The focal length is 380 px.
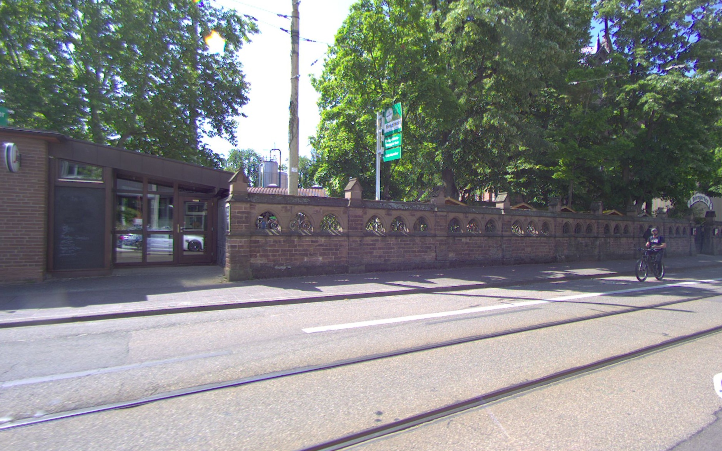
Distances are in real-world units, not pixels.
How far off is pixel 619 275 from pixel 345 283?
10.4 metres

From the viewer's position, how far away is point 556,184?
25771 millimetres

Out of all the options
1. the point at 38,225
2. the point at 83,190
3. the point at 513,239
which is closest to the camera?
the point at 38,225

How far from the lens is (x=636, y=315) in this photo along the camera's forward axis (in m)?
6.66

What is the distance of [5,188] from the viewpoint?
8641 mm

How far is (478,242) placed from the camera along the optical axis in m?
14.6

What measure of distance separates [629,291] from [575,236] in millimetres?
9354

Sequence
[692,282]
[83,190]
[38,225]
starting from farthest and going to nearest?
[692,282] > [83,190] > [38,225]

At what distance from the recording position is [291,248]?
10852mm

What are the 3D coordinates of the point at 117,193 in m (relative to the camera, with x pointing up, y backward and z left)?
(0.88, -10.92, 6.95)

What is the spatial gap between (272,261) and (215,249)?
2.79 meters

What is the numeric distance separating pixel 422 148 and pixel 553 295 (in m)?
9.62

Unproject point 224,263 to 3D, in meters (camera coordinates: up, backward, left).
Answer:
(-0.97, -10.16, 3.64)

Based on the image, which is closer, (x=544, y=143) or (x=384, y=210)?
(x=384, y=210)

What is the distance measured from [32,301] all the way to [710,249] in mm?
35425

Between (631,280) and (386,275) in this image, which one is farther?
(631,280)

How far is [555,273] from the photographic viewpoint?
12953mm

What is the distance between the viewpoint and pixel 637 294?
355 inches

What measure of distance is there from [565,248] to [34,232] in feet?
63.2

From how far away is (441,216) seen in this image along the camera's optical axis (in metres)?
13.7

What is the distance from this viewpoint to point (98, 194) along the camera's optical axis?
9777mm

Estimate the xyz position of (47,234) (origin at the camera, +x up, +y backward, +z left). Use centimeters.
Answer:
(-20, -926, 758)

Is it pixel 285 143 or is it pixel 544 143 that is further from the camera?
pixel 544 143
